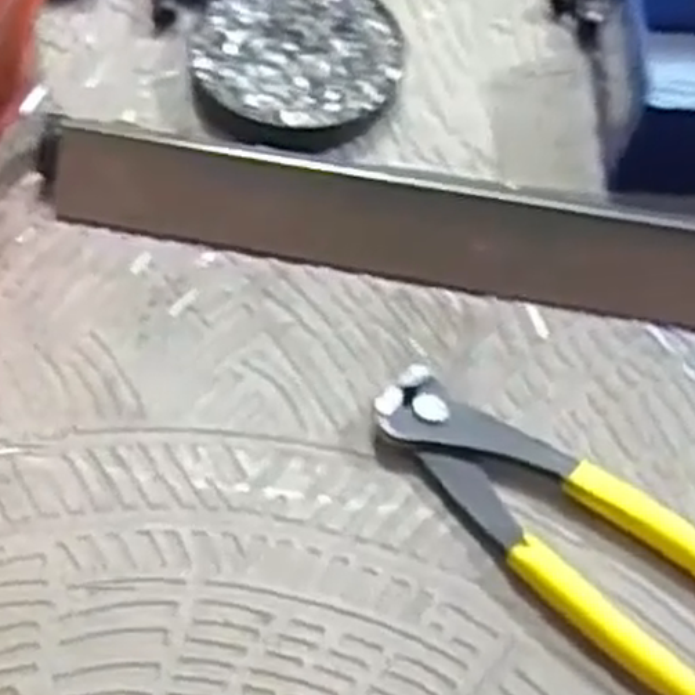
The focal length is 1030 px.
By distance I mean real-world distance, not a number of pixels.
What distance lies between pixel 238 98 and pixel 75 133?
68 millimetres

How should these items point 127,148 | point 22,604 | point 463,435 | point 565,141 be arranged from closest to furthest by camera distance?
point 22,604 < point 463,435 < point 127,148 < point 565,141

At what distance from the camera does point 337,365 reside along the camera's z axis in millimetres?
367

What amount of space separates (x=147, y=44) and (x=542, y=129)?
168 mm

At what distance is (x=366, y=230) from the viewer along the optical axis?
414 millimetres

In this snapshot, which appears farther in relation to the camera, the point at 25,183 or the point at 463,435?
the point at 25,183

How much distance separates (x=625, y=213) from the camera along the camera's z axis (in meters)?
0.409

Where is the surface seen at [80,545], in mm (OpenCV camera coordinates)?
(-86, 63, 323)

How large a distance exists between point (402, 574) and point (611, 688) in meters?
0.067

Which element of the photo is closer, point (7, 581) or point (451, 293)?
point (7, 581)

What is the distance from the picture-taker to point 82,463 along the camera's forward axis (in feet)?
1.104

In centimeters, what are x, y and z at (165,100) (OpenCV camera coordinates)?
(-7.6, -10.3, 42.2)

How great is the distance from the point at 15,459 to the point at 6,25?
0.157 m

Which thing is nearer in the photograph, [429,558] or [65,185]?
[429,558]

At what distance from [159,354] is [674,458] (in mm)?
176

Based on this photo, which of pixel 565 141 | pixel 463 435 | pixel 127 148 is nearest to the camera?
pixel 463 435

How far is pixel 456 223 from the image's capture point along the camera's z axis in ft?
1.361

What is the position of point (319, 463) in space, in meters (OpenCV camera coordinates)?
(-0.010, 0.039, 0.348)

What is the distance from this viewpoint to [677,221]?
0.406 meters

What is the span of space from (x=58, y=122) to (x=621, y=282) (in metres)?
0.220

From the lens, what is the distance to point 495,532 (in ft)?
1.102

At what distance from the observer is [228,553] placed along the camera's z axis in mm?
327

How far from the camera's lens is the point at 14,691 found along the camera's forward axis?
0.980 ft
